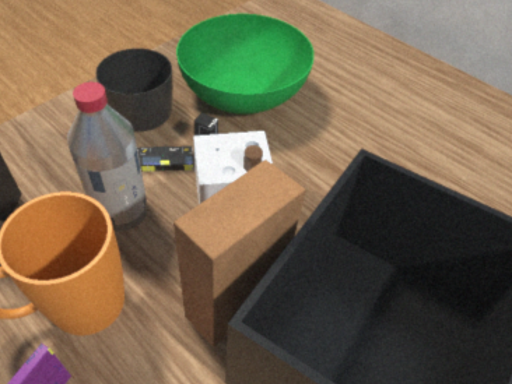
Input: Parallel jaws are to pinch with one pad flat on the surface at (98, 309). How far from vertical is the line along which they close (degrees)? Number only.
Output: 85
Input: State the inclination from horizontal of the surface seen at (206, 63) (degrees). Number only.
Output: 45
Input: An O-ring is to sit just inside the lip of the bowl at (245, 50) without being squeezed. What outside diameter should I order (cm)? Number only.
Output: 19.3
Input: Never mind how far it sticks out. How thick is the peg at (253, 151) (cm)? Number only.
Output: 2.1
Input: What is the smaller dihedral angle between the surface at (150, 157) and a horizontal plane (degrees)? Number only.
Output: 1
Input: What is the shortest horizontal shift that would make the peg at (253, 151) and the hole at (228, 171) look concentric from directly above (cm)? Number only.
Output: 2.8
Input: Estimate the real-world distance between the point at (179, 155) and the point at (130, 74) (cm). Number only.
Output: 17.5
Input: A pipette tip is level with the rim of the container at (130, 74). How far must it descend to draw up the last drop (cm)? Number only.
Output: 6.6
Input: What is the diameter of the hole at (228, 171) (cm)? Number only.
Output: 1.6
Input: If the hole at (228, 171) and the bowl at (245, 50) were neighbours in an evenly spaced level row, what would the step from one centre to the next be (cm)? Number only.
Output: 23.1
